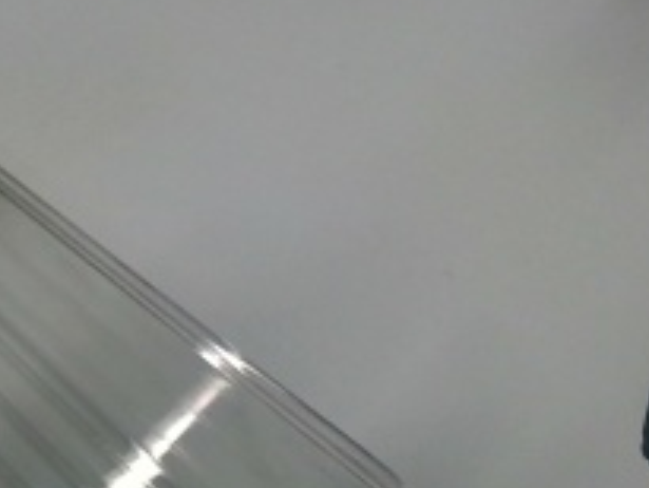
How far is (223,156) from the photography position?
0.230 meters

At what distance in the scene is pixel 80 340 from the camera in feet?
0.582

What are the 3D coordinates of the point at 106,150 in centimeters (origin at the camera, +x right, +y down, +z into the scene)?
(-7.4, -3.2, 22.7)

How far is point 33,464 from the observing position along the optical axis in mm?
154

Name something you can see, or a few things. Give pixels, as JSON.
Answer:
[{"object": "clear plastic tray", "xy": [248, 423]}]

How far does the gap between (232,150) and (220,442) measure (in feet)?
0.347

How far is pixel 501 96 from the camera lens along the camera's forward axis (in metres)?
0.265

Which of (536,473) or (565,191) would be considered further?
(565,191)

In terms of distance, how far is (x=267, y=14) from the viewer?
0.289 metres

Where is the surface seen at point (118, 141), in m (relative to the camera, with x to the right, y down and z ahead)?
(-0.071, -0.035, 0.230)

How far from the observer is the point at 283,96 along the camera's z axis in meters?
0.254

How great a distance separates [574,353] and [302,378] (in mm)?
75

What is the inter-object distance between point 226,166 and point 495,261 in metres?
0.090

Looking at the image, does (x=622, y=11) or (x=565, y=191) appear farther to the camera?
(x=622, y=11)

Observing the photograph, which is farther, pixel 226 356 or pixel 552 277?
pixel 552 277

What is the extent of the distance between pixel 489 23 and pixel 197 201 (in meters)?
0.157

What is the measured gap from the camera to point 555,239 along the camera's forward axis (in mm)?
220

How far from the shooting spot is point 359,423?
17.1 cm
